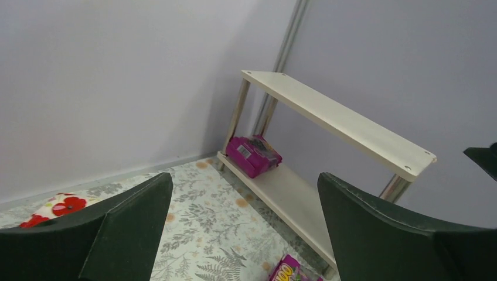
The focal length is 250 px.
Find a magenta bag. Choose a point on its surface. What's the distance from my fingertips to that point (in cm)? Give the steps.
Where the fingertips would meet: pixel (245, 175), depth ≈ 14.9 cm
Magenta bag: pixel (249, 151), depth ≈ 77.4 cm
Forward = object depth − fingertip depth = 77.4 − 14.9 = 62.5 cm
Right of the fingertips ≈ 0.1 cm
Down from the fingertips ≈ 0.8 cm
Straight-line distance = √(forward² + right² + down²) = √(62.5² + 0.1² + 0.8²) = 62.5 cm
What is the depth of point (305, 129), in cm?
94.9
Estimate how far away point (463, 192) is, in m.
0.656
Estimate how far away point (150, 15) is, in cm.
55.6
